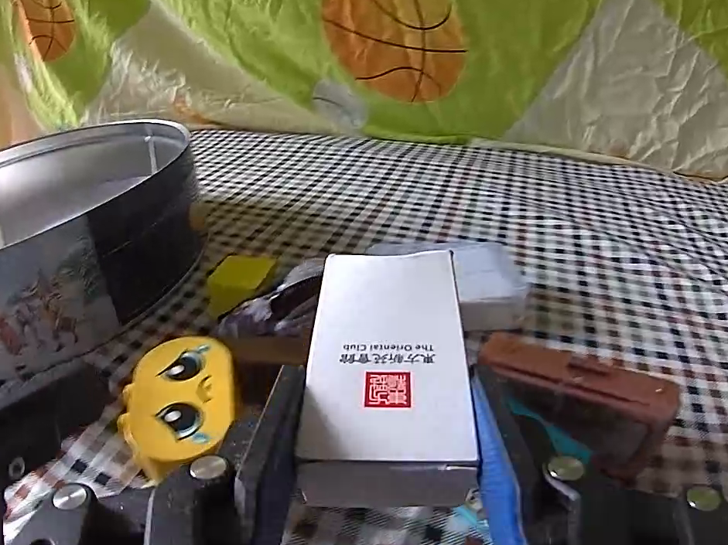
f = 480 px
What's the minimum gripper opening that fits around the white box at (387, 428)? approx. 3.9 centimetres
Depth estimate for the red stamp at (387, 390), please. approx. 10.9 centimetres
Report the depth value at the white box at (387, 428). approx. 10.0 centimetres
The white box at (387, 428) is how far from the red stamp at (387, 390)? approx. 1.1 centimetres
